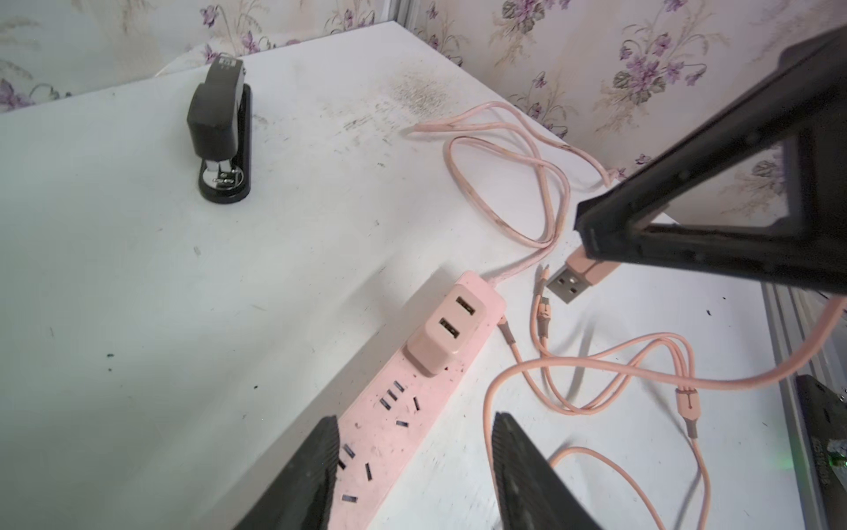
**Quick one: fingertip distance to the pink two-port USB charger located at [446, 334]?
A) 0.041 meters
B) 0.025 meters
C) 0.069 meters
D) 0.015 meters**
C

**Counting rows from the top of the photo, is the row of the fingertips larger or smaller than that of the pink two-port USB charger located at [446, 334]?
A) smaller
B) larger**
B

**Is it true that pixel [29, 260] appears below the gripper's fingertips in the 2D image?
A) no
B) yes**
A

